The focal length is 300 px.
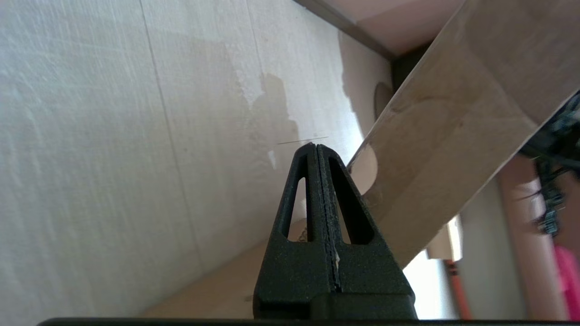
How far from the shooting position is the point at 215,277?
0.329 m

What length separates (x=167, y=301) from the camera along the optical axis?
294mm

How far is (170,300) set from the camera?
29.5 cm

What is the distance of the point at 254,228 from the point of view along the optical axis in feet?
1.451

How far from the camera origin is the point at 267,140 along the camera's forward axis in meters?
0.477

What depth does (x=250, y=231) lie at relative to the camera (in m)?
0.435
